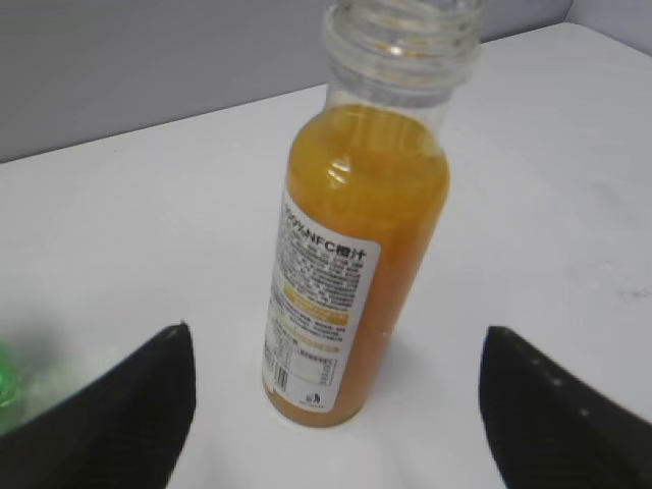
[request] How far off is pixel <108, 170> from pixel <334, 299> in cm? Digits only.
[reply] 25.2
[request] How far off is pixel <356, 147> from pixel <522, 225> in cm? Digits only.
[reply] 24.2
[request] How far off is pixel <84, 411> from pixel <151, 287> in cm? Digits only.
[reply] 21.5
[request] Can you tell if pixel <151, 287> is closer to the camera than pixel <169, 436>? Answer yes or no.
[reply] No
